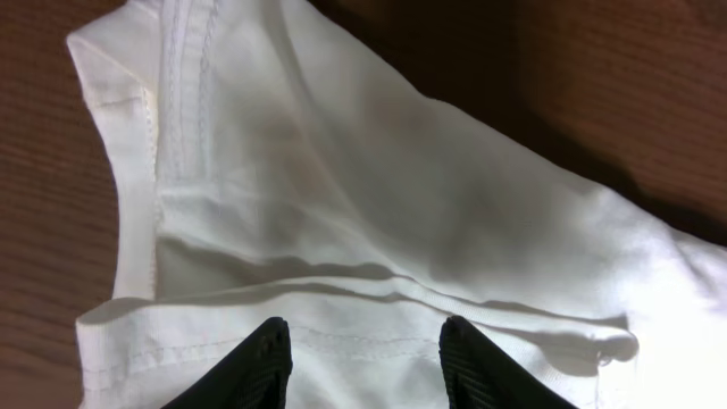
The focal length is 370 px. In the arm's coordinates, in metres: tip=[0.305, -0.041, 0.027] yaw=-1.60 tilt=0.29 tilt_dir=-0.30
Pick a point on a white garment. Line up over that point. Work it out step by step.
White garment: at (336, 209)
Spot straight below the gripper: (356, 284)
Offset right in the image: about -0.007 m
Offset up in the image: about 0.027 m
Image right, in the arm's axes = (cos(yaw), sin(yaw)) = (cos(-1.60), sin(-1.60)) = (-0.029, -1.000)
Image up, in the arm's axes = (-sin(yaw), cos(yaw)) = (1.000, -0.029)
Move = offset right * image right + offset up * image up = -0.007 * (-0.029, -1.000) + 0.027 * (1.000, -0.029) = (0.027, 0.006) m
Target = tip + move = (0.305, -0.041) + (0.027, 0.006) = (0.332, -0.035) m
Length of the move = sqrt(0.027^2 + 0.006^2) = 0.028 m
Lined up before moving (within 0.02 m)? 0.028 >= 0.02, so no
